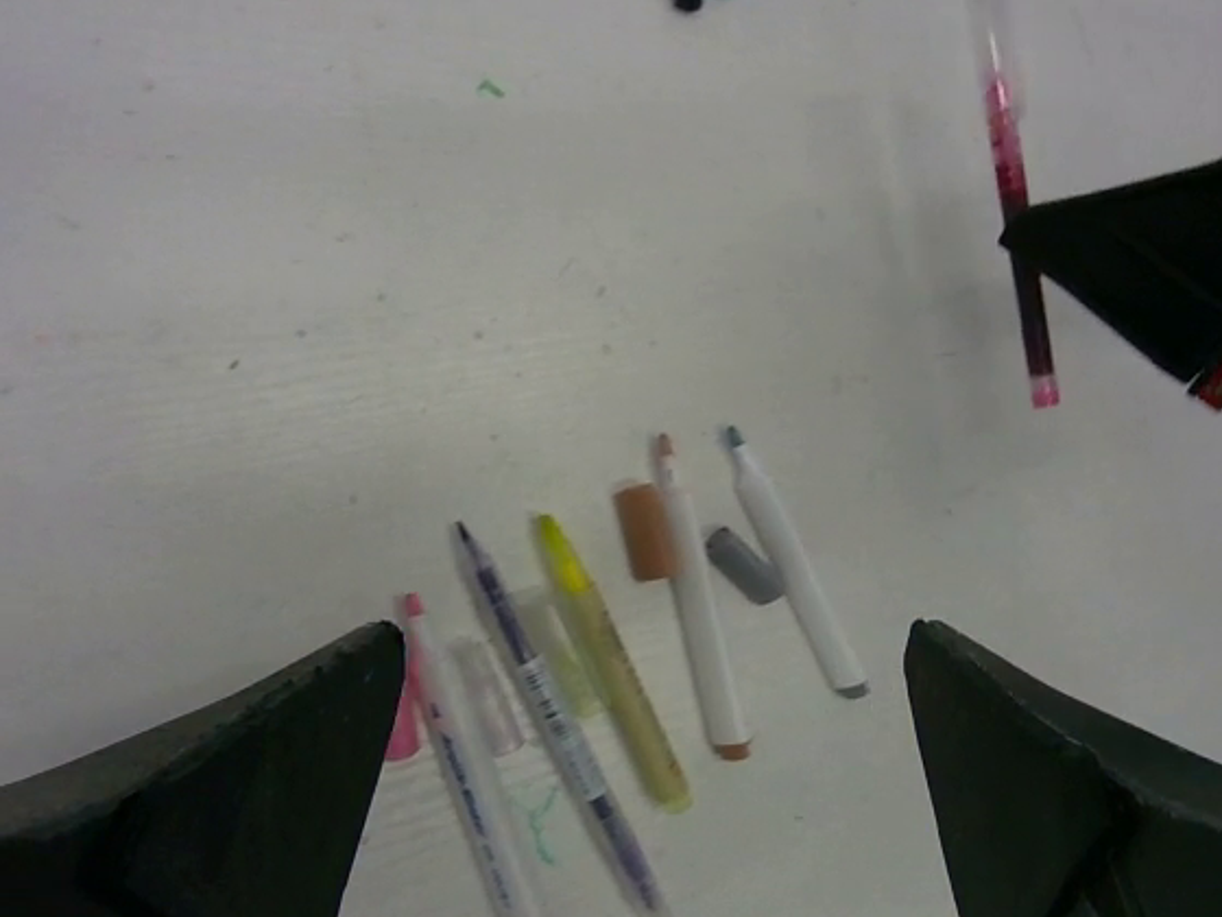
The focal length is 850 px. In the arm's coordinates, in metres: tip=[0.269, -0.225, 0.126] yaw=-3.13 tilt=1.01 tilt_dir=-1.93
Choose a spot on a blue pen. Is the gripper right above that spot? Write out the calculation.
Blue pen: pixel (564, 739)
Going straight down, the gripper lands at: (476, 599)
Offset right in the picture ≈ 0.027 m
Offset up in the picture ≈ -0.042 m
Picture right, in the arm's axes = (cos(yaw), sin(yaw)) = (cos(-3.13), sin(-3.13)) = (-1.000, -0.012)
Picture up, in the arm's axes = (-sin(yaw), cos(yaw)) = (0.012, -1.000)
Move = offset right × picture right + offset up × picture up = 0.027 × (-1.000, -0.012) + (-0.042) × (0.012, -1.000) = (-0.028, 0.042) m
Target = tip + move = (0.269, -0.225) + (-0.028, 0.042) = (0.241, -0.183) m
Length of the move = √((-0.028)² + 0.042²) = 0.050 m
Lined up (within 0.02 m)? 0.050 ≥ 0.02, so no
